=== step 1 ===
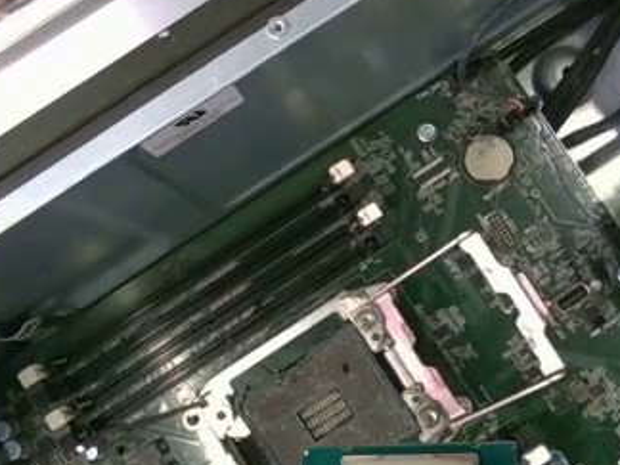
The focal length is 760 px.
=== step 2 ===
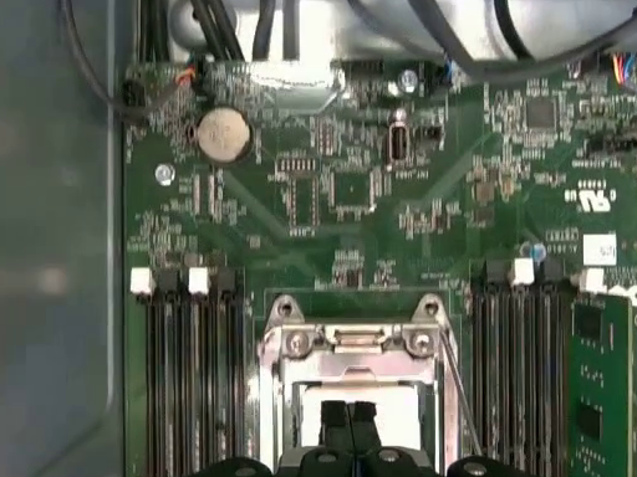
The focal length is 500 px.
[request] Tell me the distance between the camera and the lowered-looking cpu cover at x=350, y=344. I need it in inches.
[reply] 7.3
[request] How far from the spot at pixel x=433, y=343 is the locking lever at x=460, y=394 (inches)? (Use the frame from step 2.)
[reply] 0.9
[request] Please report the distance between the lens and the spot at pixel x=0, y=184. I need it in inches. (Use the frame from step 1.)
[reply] 6.9
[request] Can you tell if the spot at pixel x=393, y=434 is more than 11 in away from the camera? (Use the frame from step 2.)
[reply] No.
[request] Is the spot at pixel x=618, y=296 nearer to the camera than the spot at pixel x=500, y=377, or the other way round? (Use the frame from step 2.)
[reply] spot at pixel x=618, y=296
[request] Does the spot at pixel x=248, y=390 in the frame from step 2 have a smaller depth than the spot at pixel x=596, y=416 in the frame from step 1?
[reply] Yes.
